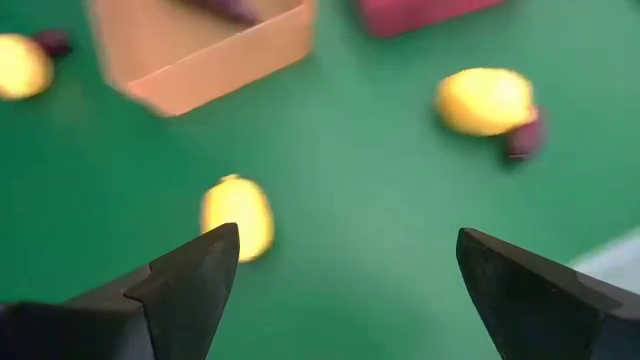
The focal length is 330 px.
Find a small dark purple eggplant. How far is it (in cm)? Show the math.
Location: (525, 138)
Endpoints: (508, 155), (542, 124)
Span in pixels = sqrt((542 - 508)^2 + (155 - 124)^2) = 46 px
Physical span ≈ 3.5 cm
Distance from the camera = focal length * physical span / span in pixels = 330 * 3.5 / 46 = 25.1 cm
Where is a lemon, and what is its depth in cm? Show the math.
Location: (485, 94)
Endpoints: (485, 68), (485, 135)
Span in pixels = 135 - 68 = 67 px
Physical span ≈ 5.3 cm
Distance from the camera = focal length * physical span / span in pixels = 330 * 5.3 / 67 = 26.1 cm
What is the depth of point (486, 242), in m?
0.093
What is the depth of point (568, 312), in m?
0.065
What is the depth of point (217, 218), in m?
0.243
